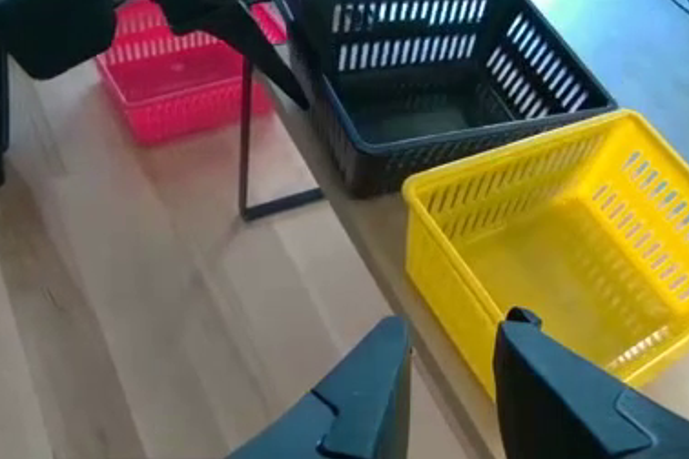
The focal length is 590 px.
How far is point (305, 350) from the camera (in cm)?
40.5
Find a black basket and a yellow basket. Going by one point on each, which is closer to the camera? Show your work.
Black basket: at (451, 79), depth ≈ 41.4 cm
Yellow basket: at (573, 226), depth ≈ 32.8 cm
Depths: 32.8 < 41.4
Closer to the camera: yellow basket
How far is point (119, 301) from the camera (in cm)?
38.9
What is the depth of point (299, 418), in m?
0.067
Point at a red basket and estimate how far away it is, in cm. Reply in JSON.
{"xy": [172, 75], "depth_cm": 51.1}
